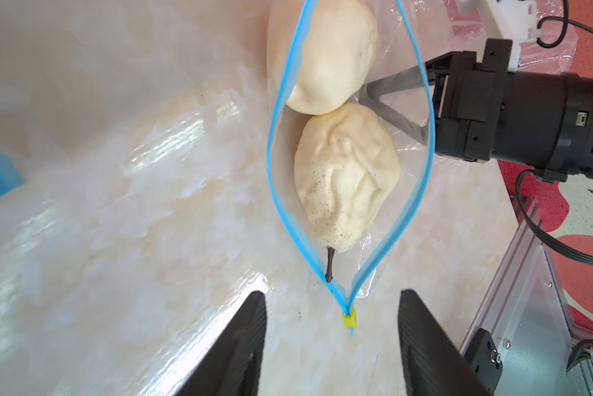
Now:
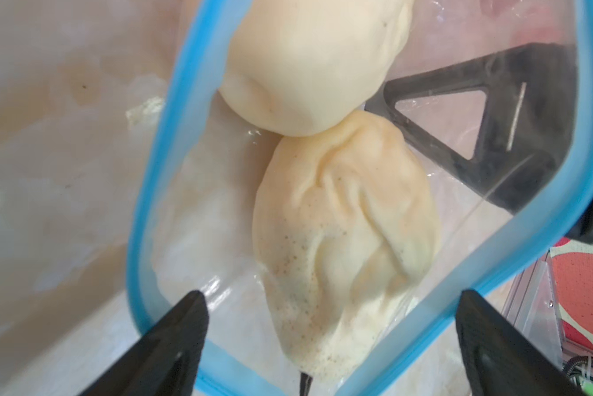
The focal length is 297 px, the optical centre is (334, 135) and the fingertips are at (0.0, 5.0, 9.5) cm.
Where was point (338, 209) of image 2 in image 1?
[340, 155]
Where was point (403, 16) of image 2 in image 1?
[370, 48]
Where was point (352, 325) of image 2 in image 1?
[353, 217]
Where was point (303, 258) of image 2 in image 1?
[323, 181]
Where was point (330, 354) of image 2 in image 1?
[341, 232]
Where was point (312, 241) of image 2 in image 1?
[327, 171]
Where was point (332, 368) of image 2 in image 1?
[344, 241]
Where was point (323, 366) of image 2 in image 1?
[338, 239]
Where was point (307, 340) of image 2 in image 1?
[329, 225]
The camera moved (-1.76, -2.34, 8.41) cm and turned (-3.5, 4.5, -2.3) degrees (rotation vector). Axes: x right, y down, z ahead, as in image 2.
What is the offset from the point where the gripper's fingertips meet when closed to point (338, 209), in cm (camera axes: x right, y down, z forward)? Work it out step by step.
In image 1: (340, 155)
Lens distortion: small
With the camera's turn undone = (340, 155) rotated by (3.5, -4.5, 2.3) degrees = (316, 137)
Disparity in y = 137 - 209 = -72 px
Pixels from centre = 137 - 135 = 2 px
Depth = (focal length * move down - pixels from centre * move ahead) / disparity = (297 * (-2.34) - 2 * 8.41) / (-72) = (-694.98 - 16.82) / (-72) = -711.8 / (-72) = 9.9 cm
Right of the camera ≈ 0.1 cm
Down from the camera ≈ 2.3 cm
From the fingertips = (right, down, depth) - fingertips = (0.1, 2.3, 9.9) - (0.0, 5.0, 9.5) = (0.1, -2.7, 0.4) cm
Between the fingers? no
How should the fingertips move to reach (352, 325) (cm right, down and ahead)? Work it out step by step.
In image 1: (353, 217)
Lens distortion: small
With the camera's turn undone = (353, 217) rotated by (3.5, -4.5, 2.3) degrees = (327, 198)
Disparity in y = 198 - 325 = -127 px
Pixels from centre = 198 - 135 = 63 px
Depth = (focal length * move down - pixels from centre * move ahead) / disparity = (297 * (-2.34) - 63 * 8.41) / (-127) = (-694.98 - 529.83) / (-127) = -1224.81 / (-127) = 9.6 cm
Right of the camera ≈ 0.6 cm
Down from the camera ≈ 5.8 cm
From the fingertips = (right, down, depth) - fingertips = (0.6, 5.8, 9.6) - (0.0, 5.0, 9.5) = (0.6, 0.8, 0.1) cm
Between the fingers? yes
